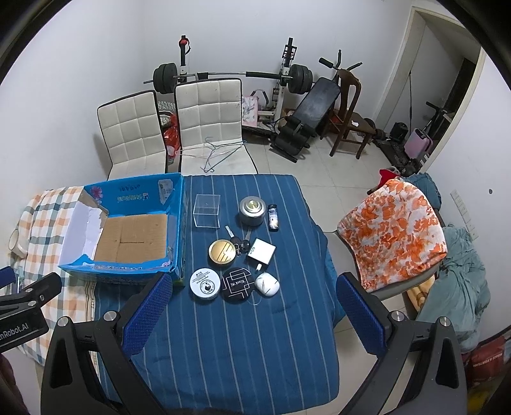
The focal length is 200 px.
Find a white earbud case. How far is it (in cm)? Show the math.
Location: (267, 283)
Edges: (259, 292), (274, 277)
Apparent span = √((274 - 259)² + (292 - 277)²) = 21 px
Physical span ≈ 4.7 cm
Depth = focal length · physical span / apparent span = 200 · 4.7 / 21 = 44.8 cm
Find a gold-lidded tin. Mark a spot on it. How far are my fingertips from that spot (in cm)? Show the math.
Where the fingertips would meet: at (255, 271), depth ≈ 12.9 cm
Gold-lidded tin: at (223, 252), depth ≈ 44.5 cm
Forward = object depth - fingertip depth = 44.5 - 12.9 = 31.6 cm
Right of the fingertips ≈ -7.1 cm
Down from the fingertips ≈ 4.6 cm
Distance = √(forward² + right² + down²) = √(31.6² + (-7.1)² + 4.6²) = 32.7 cm
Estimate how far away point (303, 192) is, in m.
1.58
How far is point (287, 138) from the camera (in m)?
1.67
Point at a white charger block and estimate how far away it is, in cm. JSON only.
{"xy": [262, 251], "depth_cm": 45.4}
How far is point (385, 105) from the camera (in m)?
1.96
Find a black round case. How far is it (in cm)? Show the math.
Location: (237, 283)
Edges: (221, 284), (254, 284)
Apparent span = 254 - 221 = 33 px
Physical span ≈ 7.0 cm
Depth = focal length · physical span / apparent span = 200 · 7.0 / 33 = 42.4 cm
